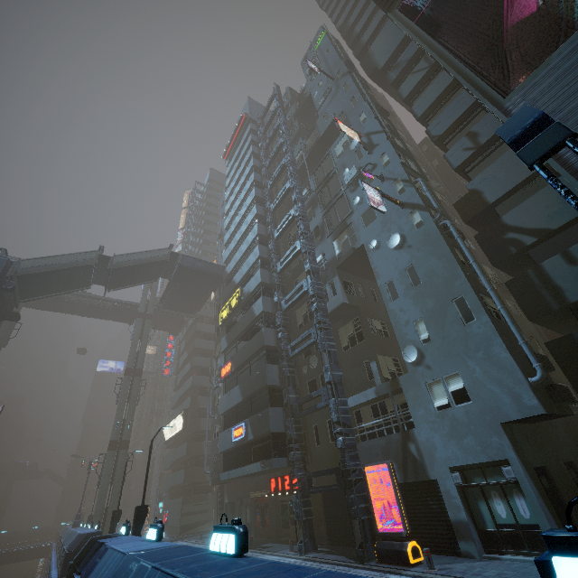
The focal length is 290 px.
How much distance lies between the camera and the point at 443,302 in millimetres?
13906

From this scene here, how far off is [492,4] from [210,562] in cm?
5181

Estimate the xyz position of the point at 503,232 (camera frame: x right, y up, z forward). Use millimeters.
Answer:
(10240, 2695, 13797)

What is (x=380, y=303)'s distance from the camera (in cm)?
2252

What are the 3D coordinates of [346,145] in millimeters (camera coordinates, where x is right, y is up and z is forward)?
(4883, 12189, 24609)

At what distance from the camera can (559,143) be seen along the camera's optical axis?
316cm

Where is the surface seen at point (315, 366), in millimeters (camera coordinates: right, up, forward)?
(1917, -5557, 20797)

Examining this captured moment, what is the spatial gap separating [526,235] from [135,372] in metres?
44.3

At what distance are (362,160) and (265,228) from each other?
38.6ft

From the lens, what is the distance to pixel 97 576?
7.86 m

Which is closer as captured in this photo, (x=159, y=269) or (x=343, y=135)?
(x=343, y=135)

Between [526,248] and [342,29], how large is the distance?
36.5 metres

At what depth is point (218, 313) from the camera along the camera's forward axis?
127 feet

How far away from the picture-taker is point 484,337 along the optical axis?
39.6 ft

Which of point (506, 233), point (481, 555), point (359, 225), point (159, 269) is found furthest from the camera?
point (159, 269)

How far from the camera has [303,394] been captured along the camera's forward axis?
2134 cm

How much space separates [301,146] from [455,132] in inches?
666

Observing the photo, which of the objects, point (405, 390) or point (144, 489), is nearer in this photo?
point (405, 390)

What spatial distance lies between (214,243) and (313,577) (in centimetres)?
6125

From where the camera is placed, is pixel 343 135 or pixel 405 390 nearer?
pixel 405 390

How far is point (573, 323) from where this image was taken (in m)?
13.0

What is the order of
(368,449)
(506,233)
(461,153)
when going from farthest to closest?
(461,153)
(368,449)
(506,233)

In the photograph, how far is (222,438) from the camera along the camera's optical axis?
79.9 ft
